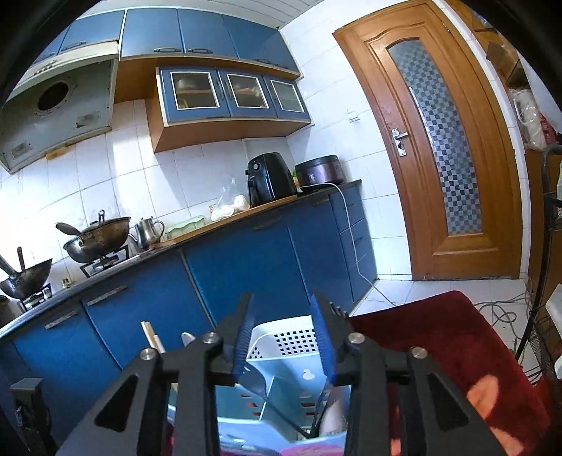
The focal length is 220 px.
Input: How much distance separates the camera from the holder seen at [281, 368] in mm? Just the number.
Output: 159
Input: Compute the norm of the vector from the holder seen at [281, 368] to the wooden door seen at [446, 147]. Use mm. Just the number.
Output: 1373
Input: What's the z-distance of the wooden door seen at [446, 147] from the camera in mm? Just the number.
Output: 885
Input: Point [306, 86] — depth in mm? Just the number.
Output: 1346
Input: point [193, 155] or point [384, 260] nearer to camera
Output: point [193, 155]
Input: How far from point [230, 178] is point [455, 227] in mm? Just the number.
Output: 1479
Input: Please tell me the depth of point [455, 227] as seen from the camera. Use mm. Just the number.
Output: 1010
